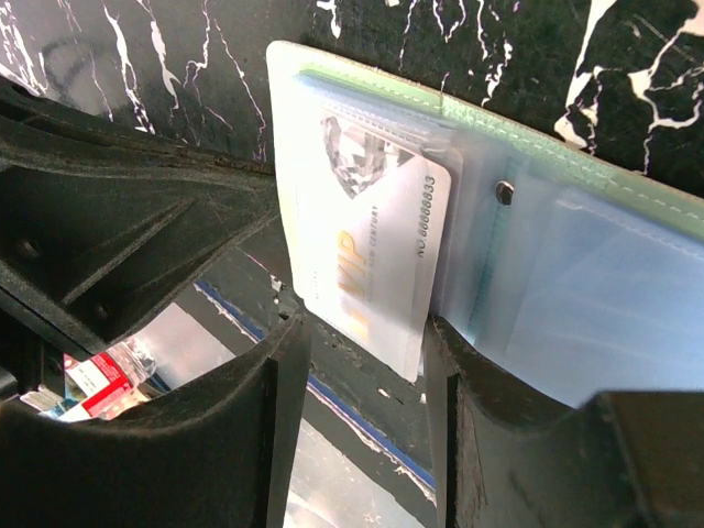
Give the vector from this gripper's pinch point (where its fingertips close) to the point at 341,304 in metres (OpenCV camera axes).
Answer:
(-0.007, -0.005, 0.022)

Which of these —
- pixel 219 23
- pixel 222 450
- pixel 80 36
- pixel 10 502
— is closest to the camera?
pixel 10 502

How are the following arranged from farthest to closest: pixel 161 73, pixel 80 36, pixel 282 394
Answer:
pixel 80 36
pixel 161 73
pixel 282 394

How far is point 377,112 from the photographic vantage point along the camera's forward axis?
0.118m

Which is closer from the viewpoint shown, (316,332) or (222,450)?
(222,450)

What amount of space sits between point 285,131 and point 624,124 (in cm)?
9.2

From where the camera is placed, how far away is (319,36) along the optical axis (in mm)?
132

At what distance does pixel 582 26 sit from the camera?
0.280 ft

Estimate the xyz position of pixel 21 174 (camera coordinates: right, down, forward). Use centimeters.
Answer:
(-8.4, -2.3, 12.8)

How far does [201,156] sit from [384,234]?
0.227 ft

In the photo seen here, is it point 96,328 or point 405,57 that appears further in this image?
point 96,328

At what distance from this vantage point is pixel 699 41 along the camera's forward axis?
0.242 feet

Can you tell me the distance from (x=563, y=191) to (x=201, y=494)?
85mm

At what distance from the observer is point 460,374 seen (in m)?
0.090

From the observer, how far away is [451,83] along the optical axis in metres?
0.111

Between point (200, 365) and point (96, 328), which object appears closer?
point (96, 328)

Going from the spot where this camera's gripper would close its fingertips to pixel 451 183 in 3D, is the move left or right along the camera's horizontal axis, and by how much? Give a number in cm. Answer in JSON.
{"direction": "right", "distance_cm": 1.9}

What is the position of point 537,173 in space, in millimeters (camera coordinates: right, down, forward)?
(40, -20, 100)

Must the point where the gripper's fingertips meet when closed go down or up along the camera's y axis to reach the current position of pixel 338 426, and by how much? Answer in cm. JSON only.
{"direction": "down", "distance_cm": 7.5}

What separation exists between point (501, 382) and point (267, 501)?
51 mm

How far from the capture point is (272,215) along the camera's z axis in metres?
0.174

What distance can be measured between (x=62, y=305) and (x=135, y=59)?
122 mm

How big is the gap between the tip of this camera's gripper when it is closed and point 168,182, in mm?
74

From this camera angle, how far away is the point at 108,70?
0.240 metres

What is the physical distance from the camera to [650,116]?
0.084 meters

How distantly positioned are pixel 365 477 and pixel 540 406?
0.249 m

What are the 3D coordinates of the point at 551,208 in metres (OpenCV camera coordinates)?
(0.043, -0.012, 0.100)
